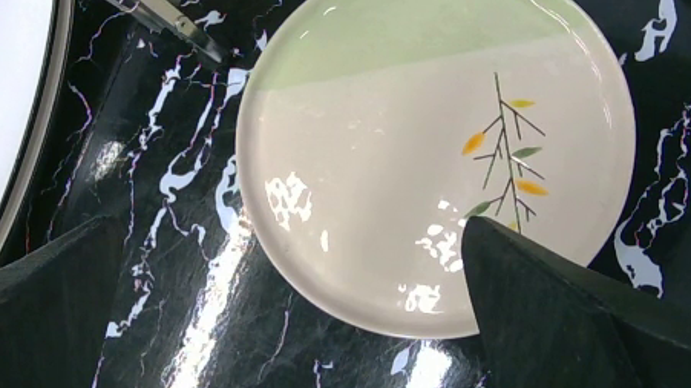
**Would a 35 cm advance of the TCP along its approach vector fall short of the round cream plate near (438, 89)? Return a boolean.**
false

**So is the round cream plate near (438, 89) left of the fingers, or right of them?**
right

